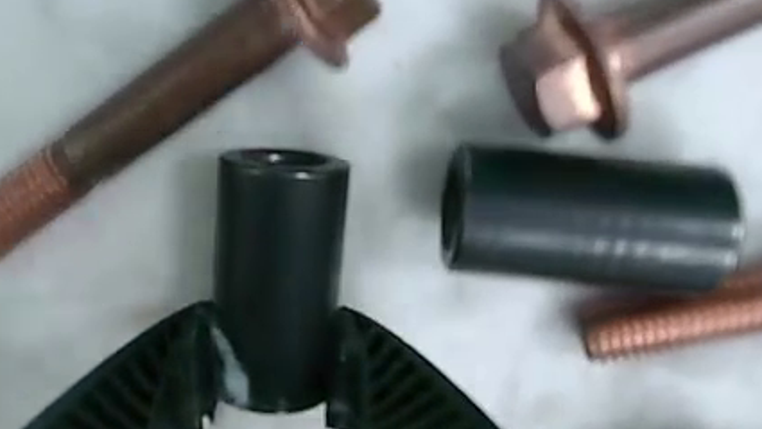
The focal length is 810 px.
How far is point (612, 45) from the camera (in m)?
0.086
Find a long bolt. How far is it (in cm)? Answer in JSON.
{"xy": [669, 29], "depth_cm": 9.0}
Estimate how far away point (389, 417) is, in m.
0.101
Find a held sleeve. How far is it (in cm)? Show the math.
Location: (278, 237)
Edge pixels: (214, 277), (337, 283)
Size in pixels = sqrt((337 - 214)^2 + (283 - 277)^2) = 123 px
Real size: about 1.6 cm
Distance from the camera = focal length * real size / size in pixels = 810 * 1.6 / 123 = 10.5 cm
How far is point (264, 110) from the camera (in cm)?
10.8
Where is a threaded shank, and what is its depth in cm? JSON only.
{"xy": [705, 307], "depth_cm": 10.5}
